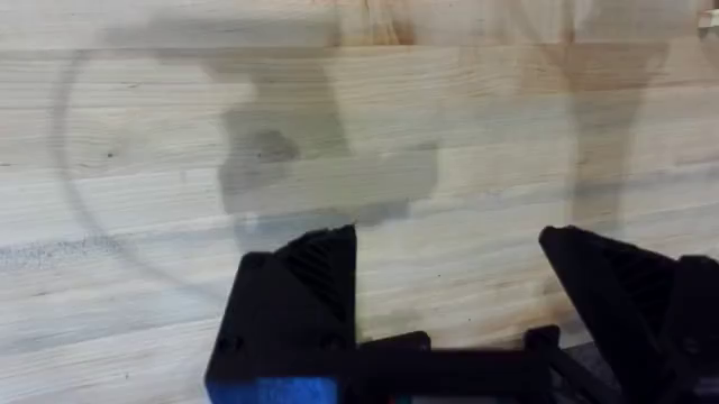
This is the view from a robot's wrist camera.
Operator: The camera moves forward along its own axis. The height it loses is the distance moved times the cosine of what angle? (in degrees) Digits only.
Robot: 23
